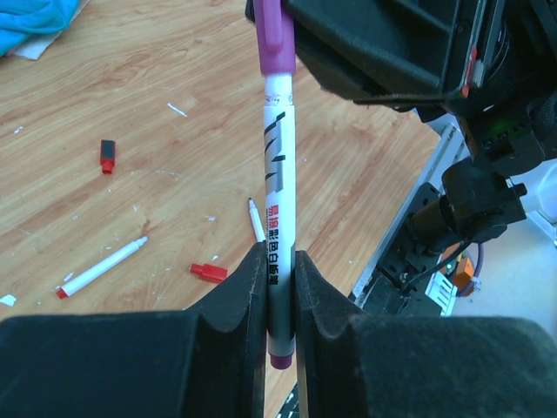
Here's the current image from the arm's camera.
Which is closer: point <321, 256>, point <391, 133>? point <321, 256>
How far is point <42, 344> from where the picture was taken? 3.3 cm
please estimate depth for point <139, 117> 37.6 cm
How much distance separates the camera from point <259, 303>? 9.5 cm
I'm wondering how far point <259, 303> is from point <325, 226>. 32.7 cm
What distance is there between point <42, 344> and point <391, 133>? 59.1 cm
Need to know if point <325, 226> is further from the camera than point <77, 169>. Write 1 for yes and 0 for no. 1
